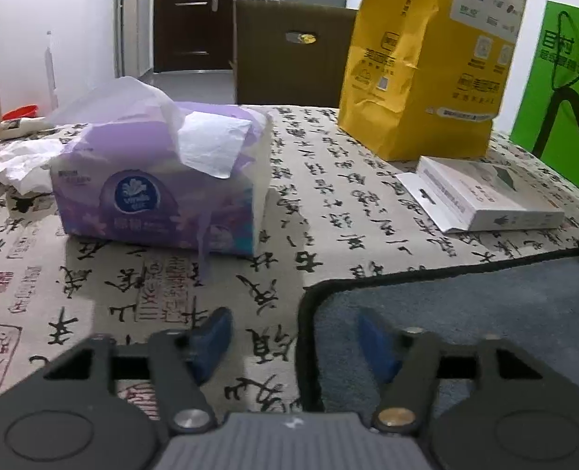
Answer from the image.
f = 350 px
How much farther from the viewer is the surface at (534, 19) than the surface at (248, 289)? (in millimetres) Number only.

562

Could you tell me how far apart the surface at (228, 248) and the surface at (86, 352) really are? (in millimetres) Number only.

128

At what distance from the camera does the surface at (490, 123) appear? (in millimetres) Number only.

365

